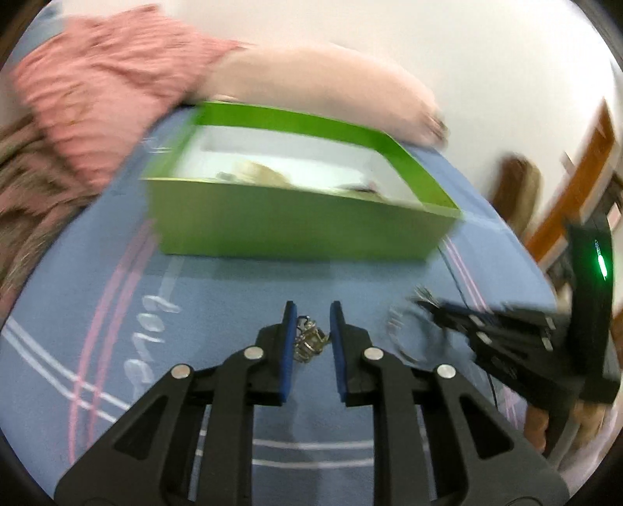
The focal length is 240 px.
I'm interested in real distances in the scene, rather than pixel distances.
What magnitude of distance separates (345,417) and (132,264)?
0.195 meters

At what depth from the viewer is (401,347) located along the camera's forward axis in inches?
6.68

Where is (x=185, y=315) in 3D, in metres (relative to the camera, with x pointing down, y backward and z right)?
(0.047, -0.145, -0.088)

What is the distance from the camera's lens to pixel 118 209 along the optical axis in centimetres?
18.5

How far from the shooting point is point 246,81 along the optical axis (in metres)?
0.406

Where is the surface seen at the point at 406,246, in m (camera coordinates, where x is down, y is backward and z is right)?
(-0.001, -0.220, 0.092)

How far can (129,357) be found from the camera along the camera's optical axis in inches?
4.30

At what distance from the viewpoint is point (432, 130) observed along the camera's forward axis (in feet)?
1.642

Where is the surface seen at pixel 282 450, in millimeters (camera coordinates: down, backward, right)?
(118, -101, -17)

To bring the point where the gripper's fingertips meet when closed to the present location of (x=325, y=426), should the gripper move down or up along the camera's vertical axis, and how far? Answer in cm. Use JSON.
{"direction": "down", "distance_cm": 7.6}

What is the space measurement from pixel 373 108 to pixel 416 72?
1.247 feet

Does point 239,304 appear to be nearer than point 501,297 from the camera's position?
Yes

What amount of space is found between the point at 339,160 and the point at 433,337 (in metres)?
0.284

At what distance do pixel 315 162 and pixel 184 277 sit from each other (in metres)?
0.260

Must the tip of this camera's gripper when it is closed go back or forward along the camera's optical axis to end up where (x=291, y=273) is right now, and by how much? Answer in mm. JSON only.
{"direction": "forward", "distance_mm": 65}

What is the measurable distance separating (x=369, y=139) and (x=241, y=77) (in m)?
0.318

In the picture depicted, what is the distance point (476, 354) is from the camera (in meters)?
0.107

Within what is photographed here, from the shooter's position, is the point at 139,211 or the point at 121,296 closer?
the point at 121,296

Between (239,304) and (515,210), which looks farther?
(515,210)

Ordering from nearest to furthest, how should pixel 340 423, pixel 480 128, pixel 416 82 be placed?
pixel 340 423 → pixel 416 82 → pixel 480 128

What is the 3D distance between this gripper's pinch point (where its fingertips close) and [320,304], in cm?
5.3

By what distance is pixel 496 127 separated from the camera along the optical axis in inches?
28.76

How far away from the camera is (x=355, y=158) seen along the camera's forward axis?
0.357 metres

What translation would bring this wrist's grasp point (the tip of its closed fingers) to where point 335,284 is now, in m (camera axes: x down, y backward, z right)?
(-0.004, -0.068, 0.021)

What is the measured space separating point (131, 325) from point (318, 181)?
26.7 cm

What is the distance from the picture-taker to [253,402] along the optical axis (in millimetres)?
63

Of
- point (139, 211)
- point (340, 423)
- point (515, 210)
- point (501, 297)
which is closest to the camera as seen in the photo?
point (340, 423)
